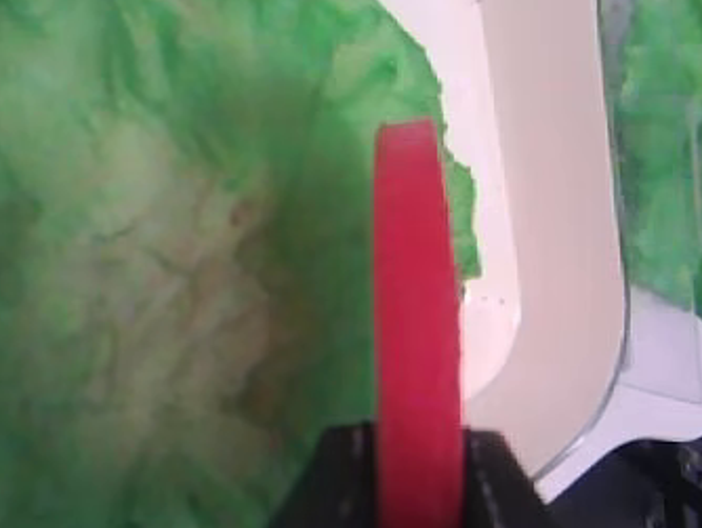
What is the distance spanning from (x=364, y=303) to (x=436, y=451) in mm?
82

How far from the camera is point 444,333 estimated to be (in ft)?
0.33

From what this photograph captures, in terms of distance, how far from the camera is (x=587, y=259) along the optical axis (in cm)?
23.4

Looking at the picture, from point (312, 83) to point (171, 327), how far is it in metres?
0.04

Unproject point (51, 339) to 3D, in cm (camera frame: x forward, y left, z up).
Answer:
(14.3, 4.0, -1.0)

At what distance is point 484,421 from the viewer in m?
0.24

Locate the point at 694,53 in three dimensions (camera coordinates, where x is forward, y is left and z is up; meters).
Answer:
(0.249, -0.085, 0.052)

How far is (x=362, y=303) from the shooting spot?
178 mm

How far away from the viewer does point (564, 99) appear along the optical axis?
0.22 metres

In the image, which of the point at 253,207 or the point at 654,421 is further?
the point at 654,421

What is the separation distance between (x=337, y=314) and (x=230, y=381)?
2.2cm

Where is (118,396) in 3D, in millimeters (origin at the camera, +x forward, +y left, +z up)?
(152, 33, -19)

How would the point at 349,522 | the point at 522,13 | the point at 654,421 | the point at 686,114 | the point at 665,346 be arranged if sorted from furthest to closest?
1. the point at 654,421
2. the point at 665,346
3. the point at 686,114
4. the point at 522,13
5. the point at 349,522

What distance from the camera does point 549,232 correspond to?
9.30 inches

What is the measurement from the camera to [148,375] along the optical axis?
154 millimetres

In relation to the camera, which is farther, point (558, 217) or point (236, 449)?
point (558, 217)

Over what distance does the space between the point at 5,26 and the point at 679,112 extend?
167mm

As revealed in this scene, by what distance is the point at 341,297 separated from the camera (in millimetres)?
175

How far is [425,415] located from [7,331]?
66 millimetres

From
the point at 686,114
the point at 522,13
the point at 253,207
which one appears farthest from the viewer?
the point at 686,114

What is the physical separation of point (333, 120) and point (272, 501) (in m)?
0.06

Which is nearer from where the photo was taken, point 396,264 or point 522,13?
point 396,264

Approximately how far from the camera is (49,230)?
138mm
